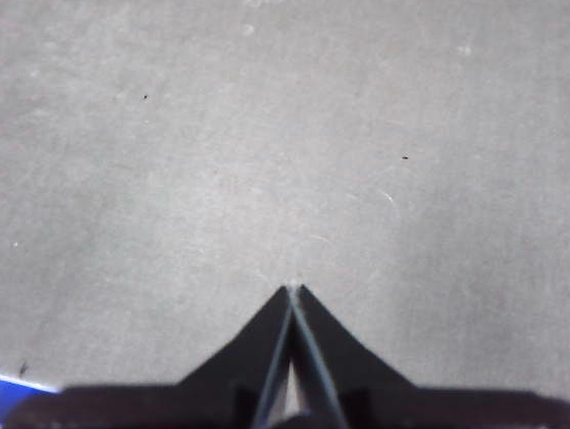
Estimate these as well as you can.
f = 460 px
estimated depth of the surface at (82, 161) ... 40 cm
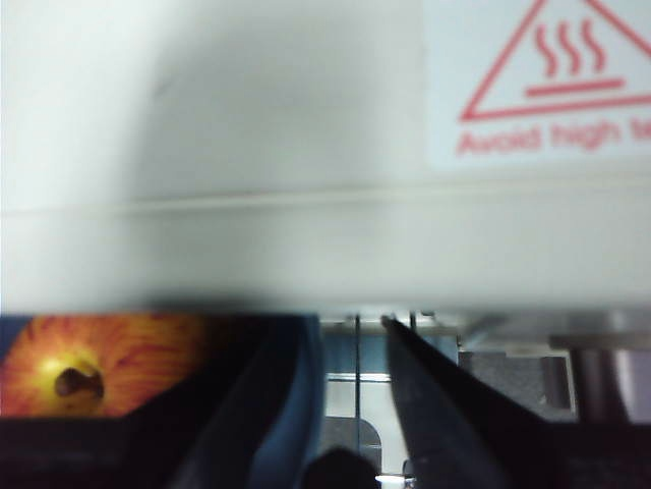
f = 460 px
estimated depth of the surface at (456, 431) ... 8 cm
